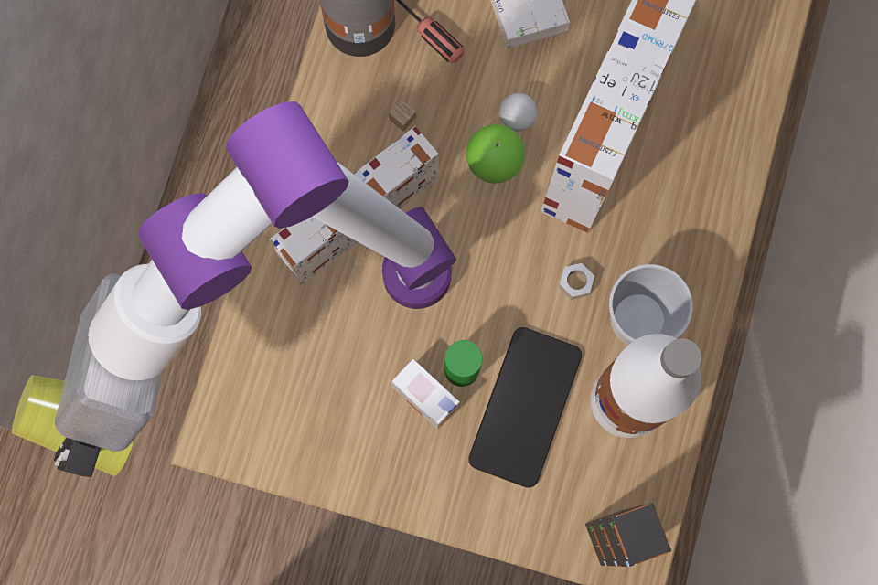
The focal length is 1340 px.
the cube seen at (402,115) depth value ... 141 cm
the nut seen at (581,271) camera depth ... 138 cm
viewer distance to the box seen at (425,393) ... 132 cm
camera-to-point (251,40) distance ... 236 cm
